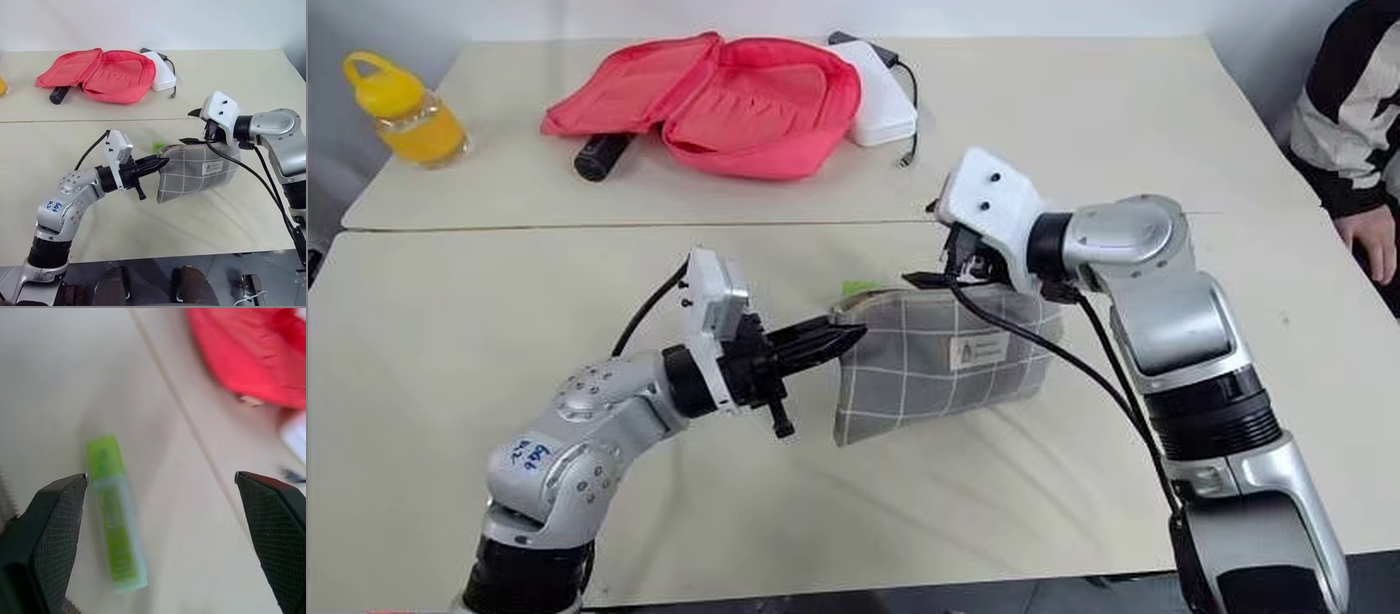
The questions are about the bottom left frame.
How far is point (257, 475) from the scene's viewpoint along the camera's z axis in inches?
3.64

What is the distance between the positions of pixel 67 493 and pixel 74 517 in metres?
0.012

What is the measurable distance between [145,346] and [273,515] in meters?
0.278

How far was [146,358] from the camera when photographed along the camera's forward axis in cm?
29.0

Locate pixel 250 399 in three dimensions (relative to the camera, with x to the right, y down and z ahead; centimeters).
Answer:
(11.7, -7.4, 30.1)

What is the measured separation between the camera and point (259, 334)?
1.234 feet

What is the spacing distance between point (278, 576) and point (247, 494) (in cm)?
3.0

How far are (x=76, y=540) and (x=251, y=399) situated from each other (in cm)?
27.5

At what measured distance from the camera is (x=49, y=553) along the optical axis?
63 millimetres

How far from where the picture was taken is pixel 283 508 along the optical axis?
2.69 inches

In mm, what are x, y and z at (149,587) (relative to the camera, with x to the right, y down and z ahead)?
(-2, 89, 176)

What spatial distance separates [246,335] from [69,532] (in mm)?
372

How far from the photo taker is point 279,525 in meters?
0.070

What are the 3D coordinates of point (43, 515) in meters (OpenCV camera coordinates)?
(-0.028, 0.014, 0.065)

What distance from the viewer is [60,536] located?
0.071 m

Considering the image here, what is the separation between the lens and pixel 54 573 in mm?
65

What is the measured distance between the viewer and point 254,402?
0.995 ft
